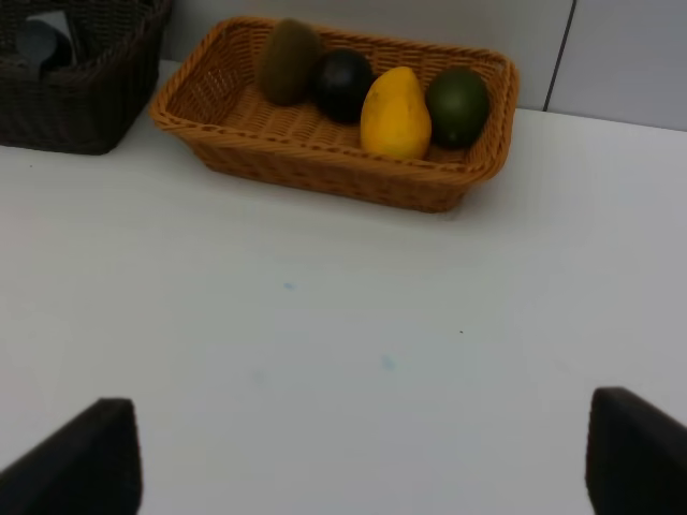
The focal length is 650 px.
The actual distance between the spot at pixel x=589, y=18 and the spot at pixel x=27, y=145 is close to 53.7 cm.
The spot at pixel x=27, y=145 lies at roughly 61.9 cm from the camera.
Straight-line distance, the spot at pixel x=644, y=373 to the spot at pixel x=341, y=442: 22.0 cm.
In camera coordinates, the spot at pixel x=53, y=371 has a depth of 45.6 cm.
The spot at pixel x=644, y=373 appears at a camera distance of 46.5 cm.
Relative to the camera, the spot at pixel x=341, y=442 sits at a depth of 42.3 cm.
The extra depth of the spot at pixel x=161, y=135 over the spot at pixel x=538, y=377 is 18.2 cm.
